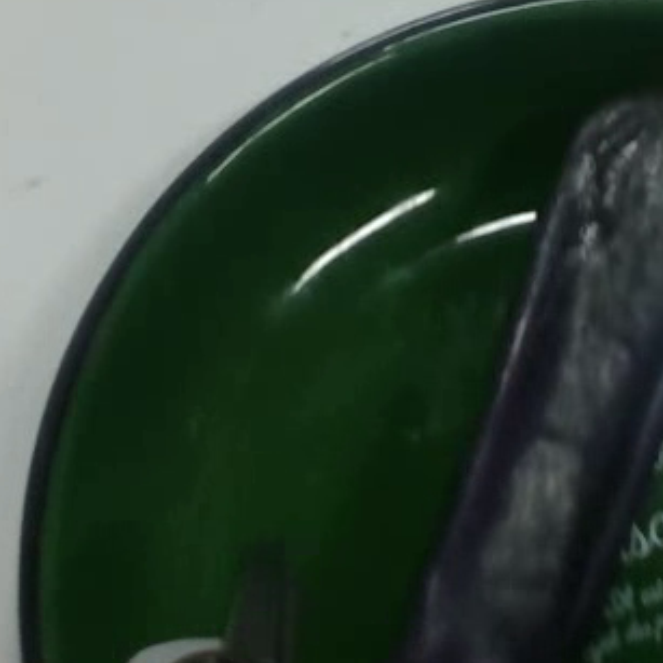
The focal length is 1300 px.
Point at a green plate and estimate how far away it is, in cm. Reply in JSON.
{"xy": [206, 478], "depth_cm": 26.3}
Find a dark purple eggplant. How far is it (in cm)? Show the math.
Location: (590, 389)
Edges: (492, 400), (650, 460)
Span in pixels = √((650 - 492)² + (460 - 400)²) = 169 px
Real span ≈ 3.0 cm
Distance from the camera = focal length · real span / span in pixels = 1300 · 3.0 / 169 = 23.1 cm
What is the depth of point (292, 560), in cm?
26.1
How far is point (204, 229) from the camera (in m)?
0.261
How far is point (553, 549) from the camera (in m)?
0.227
